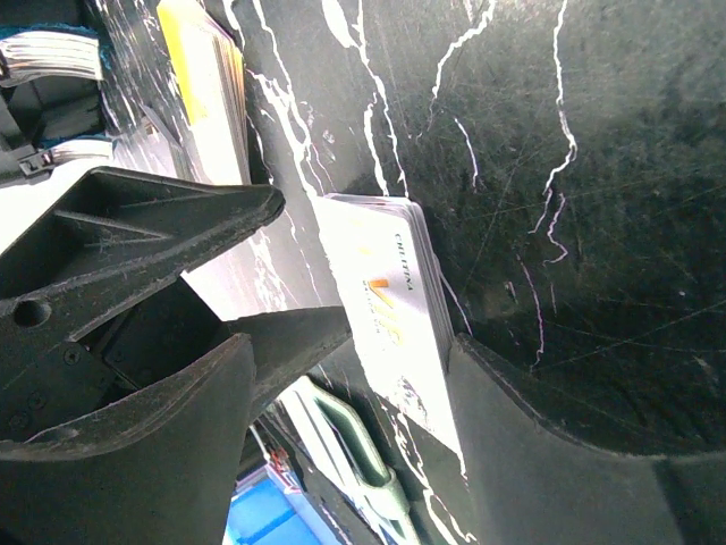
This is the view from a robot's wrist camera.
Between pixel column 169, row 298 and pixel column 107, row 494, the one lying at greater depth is pixel column 169, row 298.
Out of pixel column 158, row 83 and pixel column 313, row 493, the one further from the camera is pixel column 313, row 493.
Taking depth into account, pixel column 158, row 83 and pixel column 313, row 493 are 45.7 centimetres apart.
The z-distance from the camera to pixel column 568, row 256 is 10.0 centimetres.
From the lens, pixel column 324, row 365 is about 28.4 centimetres away.
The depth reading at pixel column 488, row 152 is 10.6 centimetres.
